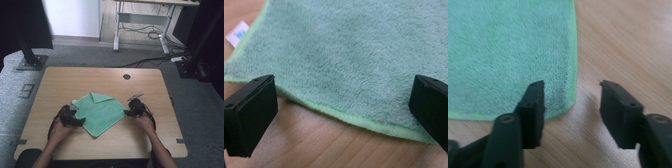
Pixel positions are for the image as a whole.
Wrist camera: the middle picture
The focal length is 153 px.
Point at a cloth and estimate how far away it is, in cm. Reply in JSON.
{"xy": [360, 52], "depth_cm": 10.4}
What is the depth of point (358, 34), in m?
0.109
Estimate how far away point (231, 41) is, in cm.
12.7
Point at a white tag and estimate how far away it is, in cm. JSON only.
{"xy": [237, 33], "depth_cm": 13.0}
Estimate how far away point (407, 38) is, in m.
0.109
